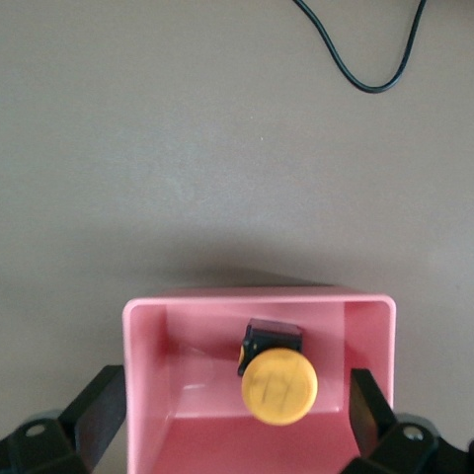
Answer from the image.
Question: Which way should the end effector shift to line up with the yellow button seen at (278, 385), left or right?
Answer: right

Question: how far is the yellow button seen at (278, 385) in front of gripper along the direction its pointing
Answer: ~0.026 m

